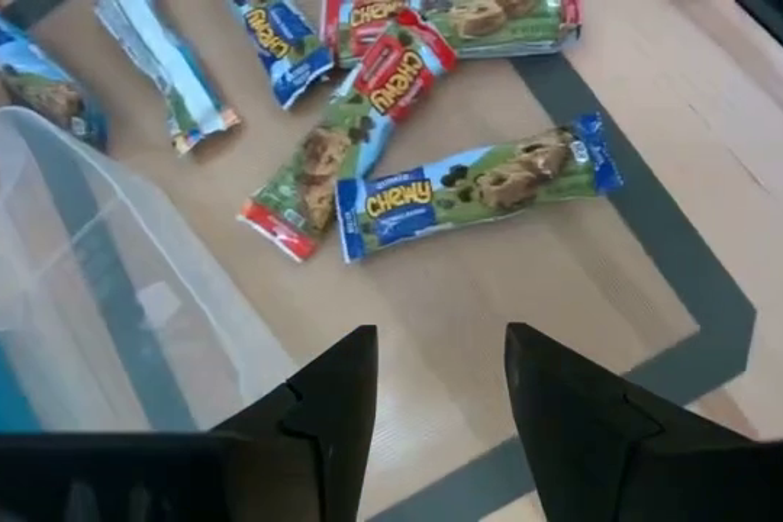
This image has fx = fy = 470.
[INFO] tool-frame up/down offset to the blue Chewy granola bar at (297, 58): 7.4 centimetres up.
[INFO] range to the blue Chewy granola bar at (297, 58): 25.5 centimetres.
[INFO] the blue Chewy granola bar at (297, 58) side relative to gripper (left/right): Left.
